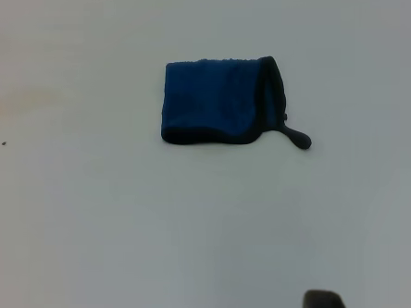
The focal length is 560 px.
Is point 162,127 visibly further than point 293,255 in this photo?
Yes

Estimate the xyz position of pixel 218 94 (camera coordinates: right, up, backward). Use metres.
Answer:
(0.013, 0.061, -0.582)

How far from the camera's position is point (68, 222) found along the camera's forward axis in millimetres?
519

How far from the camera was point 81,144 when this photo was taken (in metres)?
0.57

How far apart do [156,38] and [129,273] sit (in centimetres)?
29.2

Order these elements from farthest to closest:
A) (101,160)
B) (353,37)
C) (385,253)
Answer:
(353,37), (101,160), (385,253)

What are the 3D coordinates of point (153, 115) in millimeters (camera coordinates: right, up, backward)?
(-54, 41, -590)

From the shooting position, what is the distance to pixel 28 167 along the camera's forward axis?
1.823 ft

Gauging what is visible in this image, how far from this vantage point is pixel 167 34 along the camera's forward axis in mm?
660

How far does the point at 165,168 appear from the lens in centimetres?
54.9

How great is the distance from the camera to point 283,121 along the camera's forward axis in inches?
22.57

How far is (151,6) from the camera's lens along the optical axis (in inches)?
27.20

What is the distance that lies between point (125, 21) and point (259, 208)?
0.30m

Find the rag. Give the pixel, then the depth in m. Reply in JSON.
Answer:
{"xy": [219, 102], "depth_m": 0.578}

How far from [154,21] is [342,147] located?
0.897ft

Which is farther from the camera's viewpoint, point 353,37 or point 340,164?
point 353,37

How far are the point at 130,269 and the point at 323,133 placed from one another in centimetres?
23.4

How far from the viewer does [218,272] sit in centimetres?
48.4
